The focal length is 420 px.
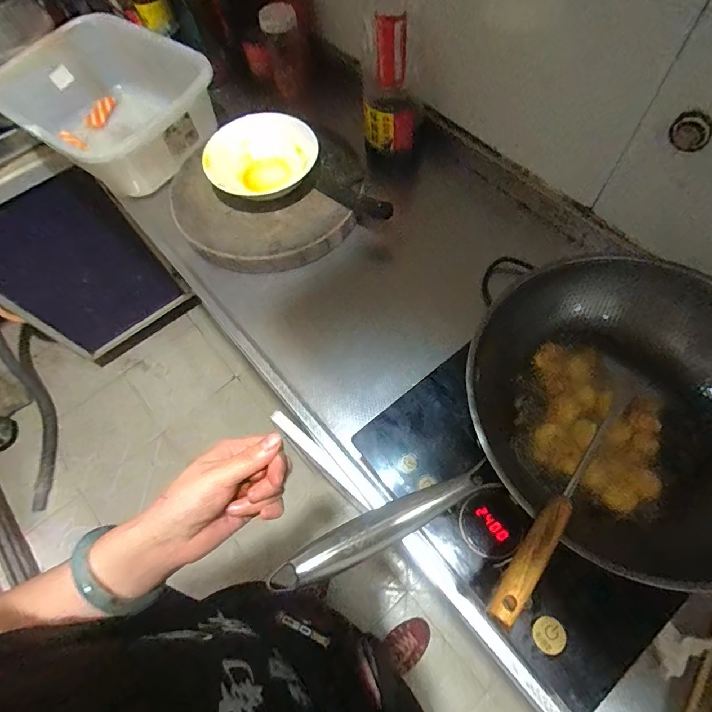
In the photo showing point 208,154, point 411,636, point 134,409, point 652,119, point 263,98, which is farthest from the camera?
point 134,409

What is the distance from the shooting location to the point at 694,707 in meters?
0.433

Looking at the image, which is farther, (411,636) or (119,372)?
(119,372)

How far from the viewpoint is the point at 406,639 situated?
1.078 metres

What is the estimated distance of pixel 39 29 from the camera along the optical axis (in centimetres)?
81.3

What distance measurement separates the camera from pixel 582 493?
0.428 m

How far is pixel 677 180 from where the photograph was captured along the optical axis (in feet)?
1.828

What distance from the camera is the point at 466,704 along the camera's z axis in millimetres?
1063

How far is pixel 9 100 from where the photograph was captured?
0.847 metres

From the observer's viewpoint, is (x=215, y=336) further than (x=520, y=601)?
Yes

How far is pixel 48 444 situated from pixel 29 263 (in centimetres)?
64.2

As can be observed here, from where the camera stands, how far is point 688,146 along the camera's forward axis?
0.496 meters

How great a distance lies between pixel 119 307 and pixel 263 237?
0.871 m

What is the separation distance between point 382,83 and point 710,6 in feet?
1.358

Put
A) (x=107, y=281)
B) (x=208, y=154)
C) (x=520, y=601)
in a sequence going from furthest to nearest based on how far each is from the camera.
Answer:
(x=107, y=281), (x=208, y=154), (x=520, y=601)

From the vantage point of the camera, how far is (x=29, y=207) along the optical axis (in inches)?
39.95

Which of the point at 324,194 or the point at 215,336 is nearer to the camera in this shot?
the point at 324,194

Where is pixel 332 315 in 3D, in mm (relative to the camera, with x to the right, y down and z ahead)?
(-39, -69, 710)

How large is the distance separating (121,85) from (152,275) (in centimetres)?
50.1

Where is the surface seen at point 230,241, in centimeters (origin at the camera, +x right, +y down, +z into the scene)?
(-19.9, -18.3, 68.4)

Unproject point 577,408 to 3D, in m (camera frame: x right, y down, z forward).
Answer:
(0.247, 0.058, 0.464)

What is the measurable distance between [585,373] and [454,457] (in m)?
0.177

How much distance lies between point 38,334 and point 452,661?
1646mm
